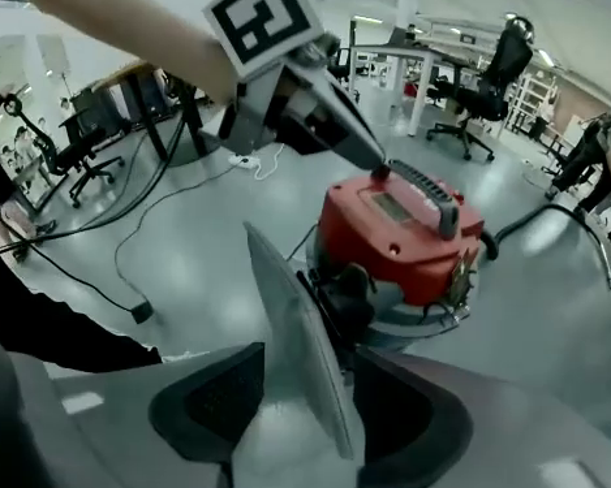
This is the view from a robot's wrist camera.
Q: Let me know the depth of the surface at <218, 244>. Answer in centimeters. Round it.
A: 74 cm
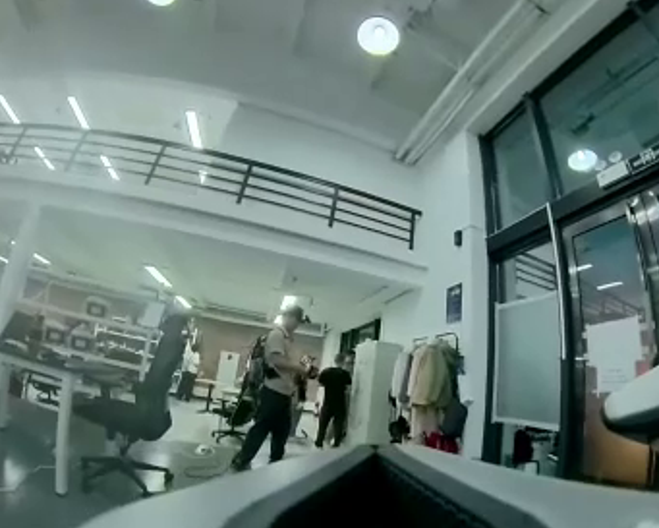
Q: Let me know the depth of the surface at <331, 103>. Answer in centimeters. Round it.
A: 424 cm
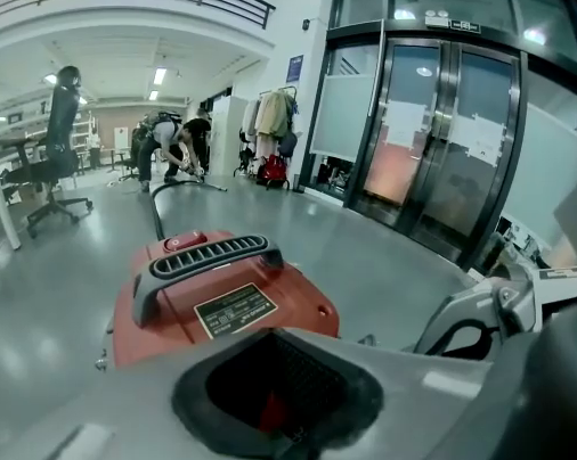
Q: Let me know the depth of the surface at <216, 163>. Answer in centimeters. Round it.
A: 333 cm
